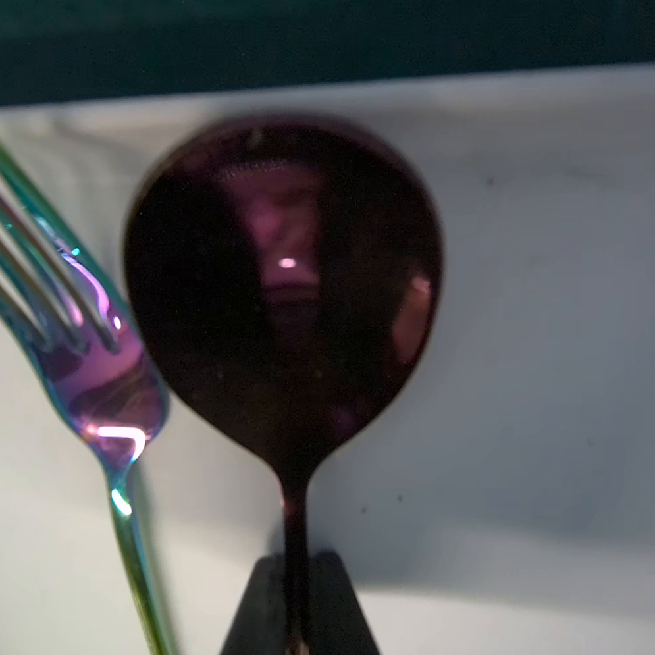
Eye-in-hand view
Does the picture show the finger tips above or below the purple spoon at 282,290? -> Below.
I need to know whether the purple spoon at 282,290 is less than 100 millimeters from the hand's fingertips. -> Yep.
